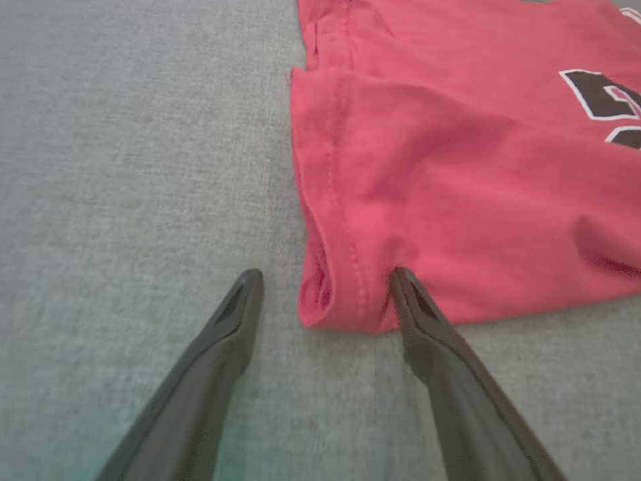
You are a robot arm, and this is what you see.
- If I'm looking through this camera, how far away is the garment at (x=467, y=187)? A rough figure will do.
- 11cm
- Give me the range from the camera to the point at (x=400, y=436). A rough figure will do.
- 8cm
- i need the depth for the point at (x=65, y=211)
A rough figure will do.
- 10cm
- Estimate how far the point at (x=65, y=211) lies from the garment at (x=467, y=187) in the physical scene. A rough figure will do.
- 13cm
- which is nearer, the point at (x=145, y=166) or the point at (x=382, y=30)
- the point at (x=145, y=166)
- If you measured from the camera, would the point at (x=179, y=367) or the point at (x=296, y=127) be closer?
- the point at (x=179, y=367)
- What is the Euclidean distance between the point at (x=179, y=367) and the point at (x=625, y=358)? A rough figure will do.
- 14cm
